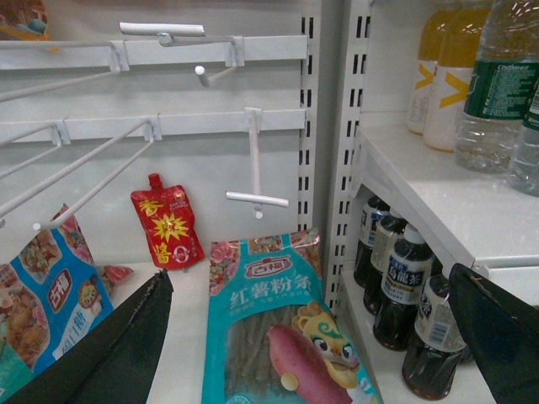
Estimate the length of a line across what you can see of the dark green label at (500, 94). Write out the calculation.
Real span ≈ 5.4 cm
Edges: (499, 119), (503, 62)
Apparent span = √((503 - 499)² + (119 - 62)²) = 57 px
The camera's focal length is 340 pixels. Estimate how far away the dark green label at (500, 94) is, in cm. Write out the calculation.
Depth = focal length × real span / apparent span = 340 × 5.4 / 57 = 32.2 cm
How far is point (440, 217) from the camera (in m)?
0.30
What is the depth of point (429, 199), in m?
0.32
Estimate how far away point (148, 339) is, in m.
0.08
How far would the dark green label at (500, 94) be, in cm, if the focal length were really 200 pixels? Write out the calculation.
Depth = focal length × real span / apparent span = 200 × 5.4 / 57 = 18.9 cm
